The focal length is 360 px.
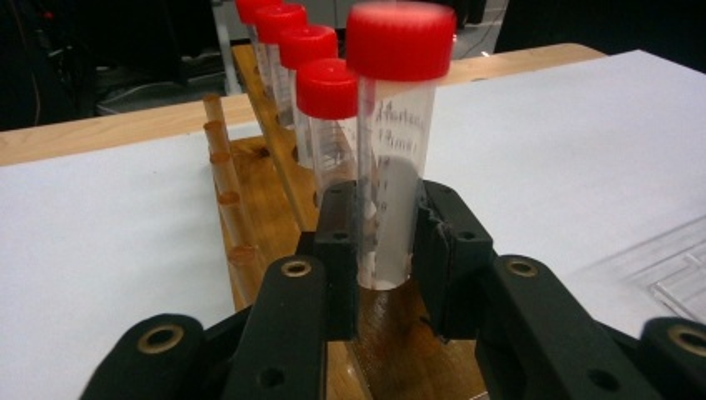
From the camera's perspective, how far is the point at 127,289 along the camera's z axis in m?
0.198

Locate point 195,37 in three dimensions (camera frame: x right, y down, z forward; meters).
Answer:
(-0.825, -0.855, 1.882)

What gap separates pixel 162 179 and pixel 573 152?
33.8 cm

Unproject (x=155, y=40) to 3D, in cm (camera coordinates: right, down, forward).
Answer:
(-75.6, -61.3, 137.5)

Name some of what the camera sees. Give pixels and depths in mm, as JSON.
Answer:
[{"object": "wooden rack", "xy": [267, 207], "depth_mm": 228}]

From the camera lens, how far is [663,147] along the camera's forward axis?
32.4 cm

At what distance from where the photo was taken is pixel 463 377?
7.5cm

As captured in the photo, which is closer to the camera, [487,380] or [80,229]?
[487,380]

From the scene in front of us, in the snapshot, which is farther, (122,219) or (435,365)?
(122,219)

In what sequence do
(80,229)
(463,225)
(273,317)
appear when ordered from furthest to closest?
1. (80,229)
2. (463,225)
3. (273,317)

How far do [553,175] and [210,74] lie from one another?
186.8 centimetres

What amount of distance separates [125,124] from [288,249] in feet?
0.869

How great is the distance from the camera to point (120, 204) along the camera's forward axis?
0.247 metres

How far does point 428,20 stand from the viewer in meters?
0.061

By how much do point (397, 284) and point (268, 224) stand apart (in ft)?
0.461

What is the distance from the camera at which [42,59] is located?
1.069m

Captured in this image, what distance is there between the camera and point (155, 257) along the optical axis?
21.5 centimetres

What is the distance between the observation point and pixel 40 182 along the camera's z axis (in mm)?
260
